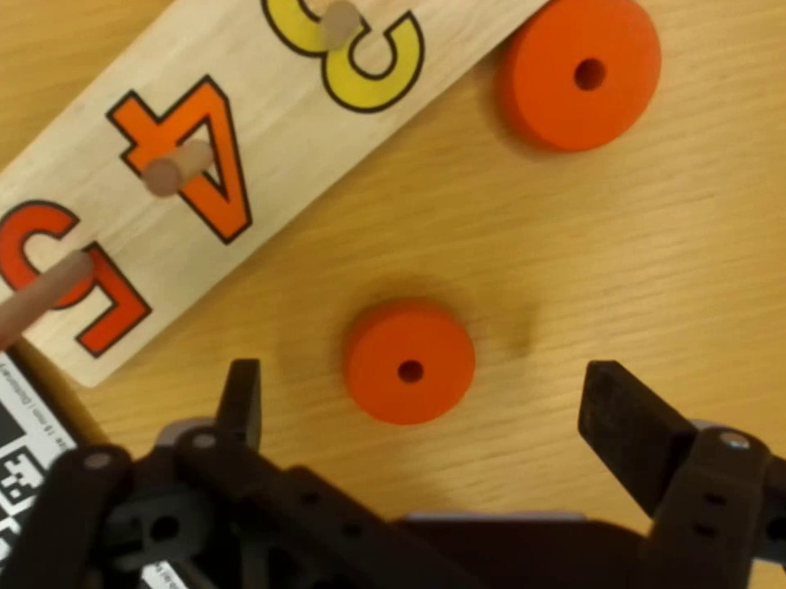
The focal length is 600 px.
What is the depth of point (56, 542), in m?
0.087
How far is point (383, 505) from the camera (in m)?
0.194
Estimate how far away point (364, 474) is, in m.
0.189
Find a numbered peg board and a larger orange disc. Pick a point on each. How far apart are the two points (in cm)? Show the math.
Numbered peg board: at (291, 164), depth: about 14.3 cm
Larger orange disc: at (562, 98), depth: about 14.3 cm
Offset in the image plane: about 6.6 cm
Depth offset = 14.3 - 14.3 = 0.0 cm
Straight-line distance = sqrt(offset in the image plane^2 + depth offset^2) = sqrt(6.6^2 + 0.0^2) = 6.6 cm
